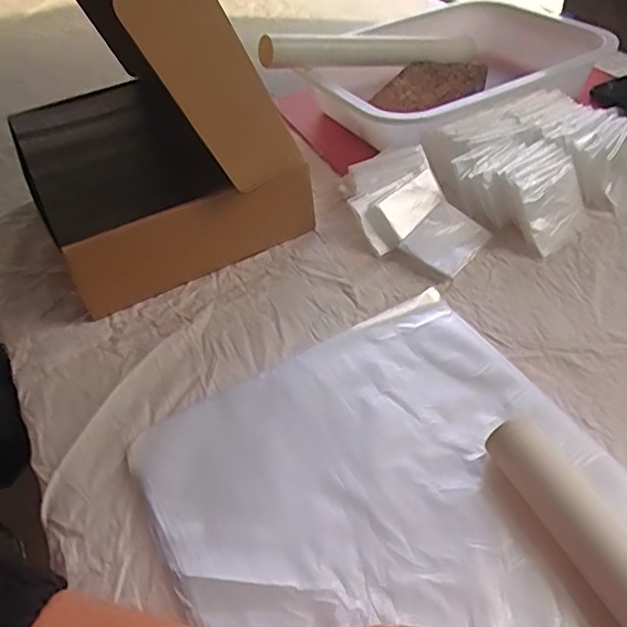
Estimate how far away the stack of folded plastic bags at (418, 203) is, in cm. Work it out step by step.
Edge pixels: (362, 161), (454, 277)
True span ≈ 15.6 cm
Span in pixels = √((454 - 362)² + (277 - 161)²) = 148 px
Focal length ≈ 590 px
Depth = focal length · true span / span in pixels = 590 · 15.6 / 148 = 62.2 cm
